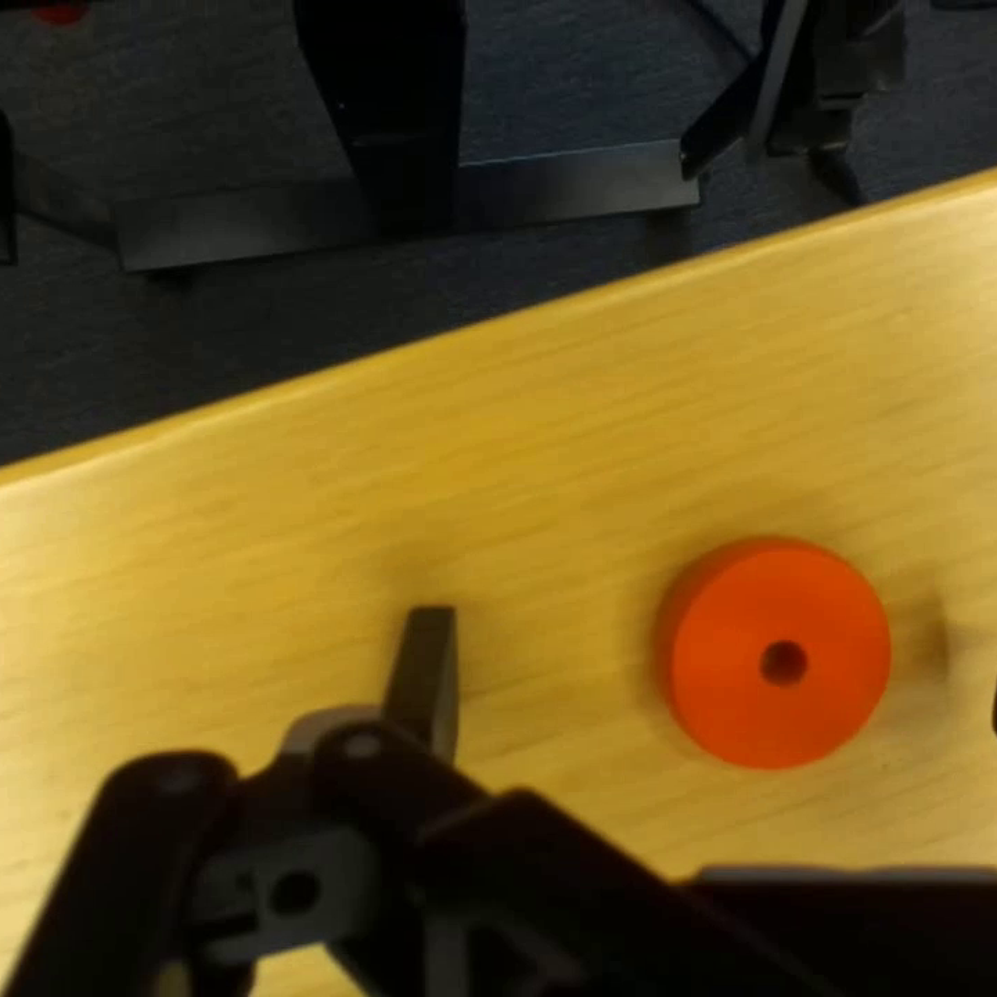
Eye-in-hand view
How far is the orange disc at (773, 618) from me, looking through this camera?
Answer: About 15.8 centimeters
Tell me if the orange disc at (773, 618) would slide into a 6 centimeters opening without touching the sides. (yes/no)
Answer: Yes
